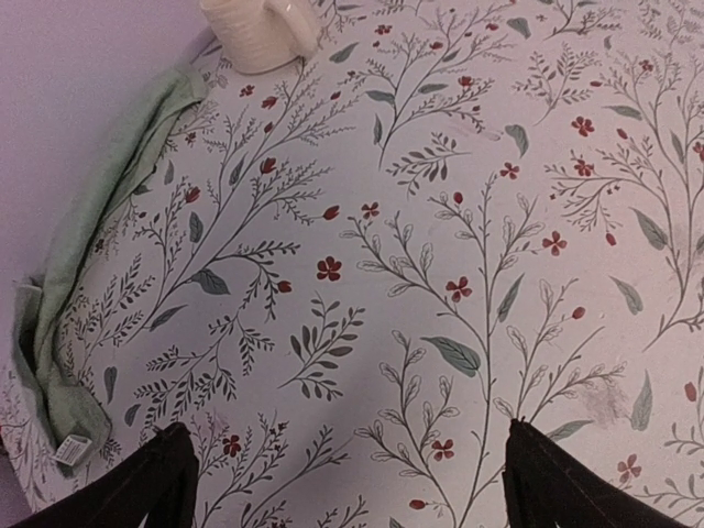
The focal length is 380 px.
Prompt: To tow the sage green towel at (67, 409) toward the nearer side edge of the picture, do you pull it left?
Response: yes

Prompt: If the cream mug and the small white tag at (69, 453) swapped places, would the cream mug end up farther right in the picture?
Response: no

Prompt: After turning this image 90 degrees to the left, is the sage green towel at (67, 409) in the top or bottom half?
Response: bottom

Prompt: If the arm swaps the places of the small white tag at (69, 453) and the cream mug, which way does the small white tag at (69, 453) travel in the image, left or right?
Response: right

